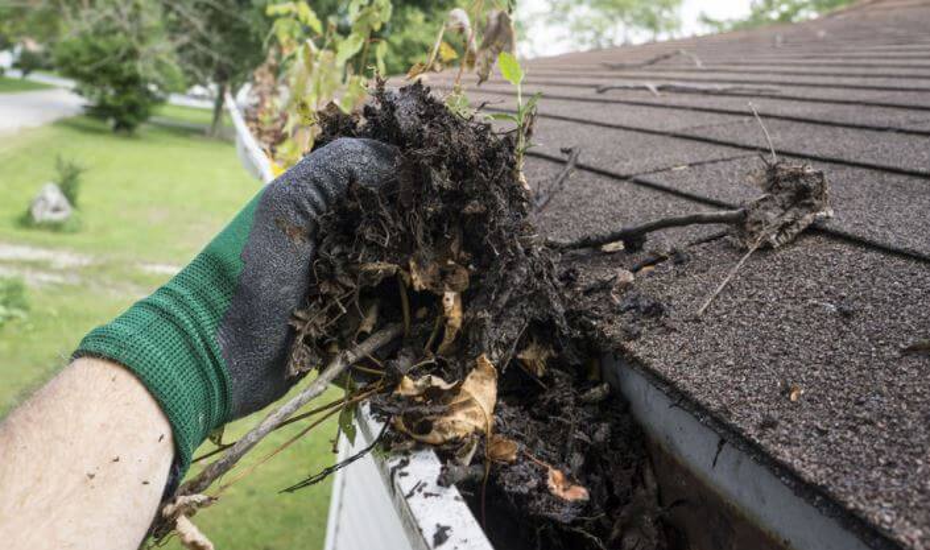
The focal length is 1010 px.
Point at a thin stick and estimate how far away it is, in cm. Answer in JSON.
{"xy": [290, 409], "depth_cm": 55.4}
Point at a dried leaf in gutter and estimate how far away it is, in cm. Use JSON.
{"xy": [462, 409], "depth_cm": 52.6}
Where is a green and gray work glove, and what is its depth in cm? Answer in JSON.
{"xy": [236, 300], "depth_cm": 56.9}
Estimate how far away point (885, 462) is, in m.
0.418
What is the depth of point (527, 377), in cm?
57.7
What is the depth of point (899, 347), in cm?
48.3
